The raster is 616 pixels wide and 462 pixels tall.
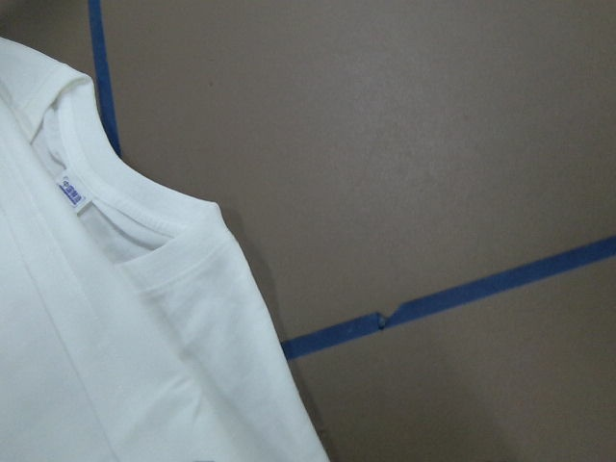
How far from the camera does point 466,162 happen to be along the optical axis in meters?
0.253

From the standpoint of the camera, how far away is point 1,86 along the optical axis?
1.072ft

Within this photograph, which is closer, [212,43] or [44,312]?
[44,312]

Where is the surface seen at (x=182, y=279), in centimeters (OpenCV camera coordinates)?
(-7.0, 2.8, 24.7)

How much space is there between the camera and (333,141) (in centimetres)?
27.1

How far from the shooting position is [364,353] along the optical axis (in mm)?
223

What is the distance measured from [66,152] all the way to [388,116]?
21.2 cm

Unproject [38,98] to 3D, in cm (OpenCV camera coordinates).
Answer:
(-19.3, -9.4, 31.7)

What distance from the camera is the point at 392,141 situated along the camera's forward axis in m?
0.266

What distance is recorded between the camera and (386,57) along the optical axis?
0.947ft

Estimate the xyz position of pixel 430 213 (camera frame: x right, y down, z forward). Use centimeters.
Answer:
(6.7, -0.9, 24.6)

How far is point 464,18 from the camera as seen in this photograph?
29.0 centimetres

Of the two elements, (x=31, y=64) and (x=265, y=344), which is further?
(x=31, y=64)

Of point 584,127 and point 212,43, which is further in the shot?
point 212,43

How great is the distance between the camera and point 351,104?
0.916ft

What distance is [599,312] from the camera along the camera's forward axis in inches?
8.50

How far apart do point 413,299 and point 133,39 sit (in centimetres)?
27.1

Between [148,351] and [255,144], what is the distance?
0.135 metres

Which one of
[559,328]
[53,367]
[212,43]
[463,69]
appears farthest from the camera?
[212,43]

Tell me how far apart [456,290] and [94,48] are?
0.303 metres

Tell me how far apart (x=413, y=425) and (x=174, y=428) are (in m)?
0.116

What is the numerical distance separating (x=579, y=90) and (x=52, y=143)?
33.6 centimetres

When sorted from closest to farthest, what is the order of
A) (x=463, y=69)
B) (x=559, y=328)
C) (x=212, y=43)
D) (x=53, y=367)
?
(x=559, y=328) < (x=53, y=367) < (x=463, y=69) < (x=212, y=43)
